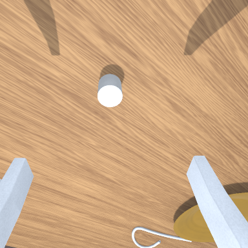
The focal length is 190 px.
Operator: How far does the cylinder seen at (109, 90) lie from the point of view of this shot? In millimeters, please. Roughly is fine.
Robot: 189 mm
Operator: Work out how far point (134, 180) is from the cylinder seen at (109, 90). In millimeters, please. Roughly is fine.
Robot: 199 mm
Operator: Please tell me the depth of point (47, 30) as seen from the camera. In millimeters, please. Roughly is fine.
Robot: 176 mm
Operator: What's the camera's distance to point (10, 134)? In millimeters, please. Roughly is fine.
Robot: 251 mm
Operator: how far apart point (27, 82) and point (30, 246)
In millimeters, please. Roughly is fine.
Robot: 493 mm
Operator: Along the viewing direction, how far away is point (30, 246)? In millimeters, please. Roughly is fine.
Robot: 494 mm
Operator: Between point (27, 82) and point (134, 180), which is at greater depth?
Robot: point (134, 180)
